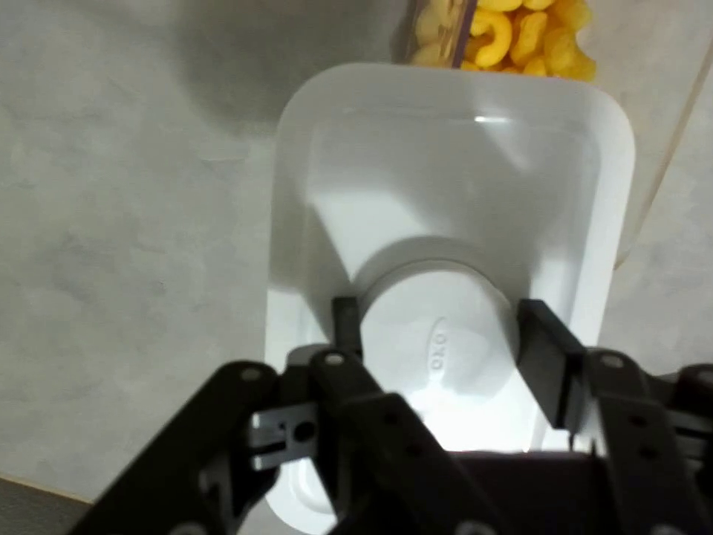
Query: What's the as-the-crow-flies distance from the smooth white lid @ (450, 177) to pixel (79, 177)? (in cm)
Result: 31.0 cm.
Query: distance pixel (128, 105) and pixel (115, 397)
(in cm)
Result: 23.9 cm.
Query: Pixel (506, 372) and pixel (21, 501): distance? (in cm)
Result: 50.6 cm.
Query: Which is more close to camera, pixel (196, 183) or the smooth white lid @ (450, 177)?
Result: The smooth white lid @ (450, 177).
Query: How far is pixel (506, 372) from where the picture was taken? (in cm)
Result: 16.6 cm.
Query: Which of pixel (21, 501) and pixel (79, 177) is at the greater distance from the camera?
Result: Pixel (21, 501).
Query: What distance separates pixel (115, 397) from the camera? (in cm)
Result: 44.9 cm.
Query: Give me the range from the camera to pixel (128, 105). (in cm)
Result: 35.7 cm.
